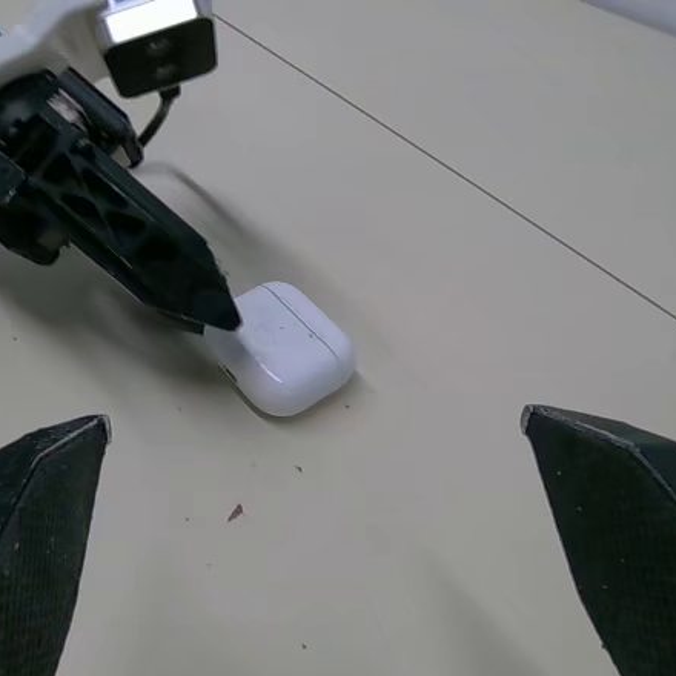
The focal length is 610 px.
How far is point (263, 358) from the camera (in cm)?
22.0
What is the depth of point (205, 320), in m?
0.199
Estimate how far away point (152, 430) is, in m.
0.217
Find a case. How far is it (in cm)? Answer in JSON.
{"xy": [286, 351], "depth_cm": 22.3}
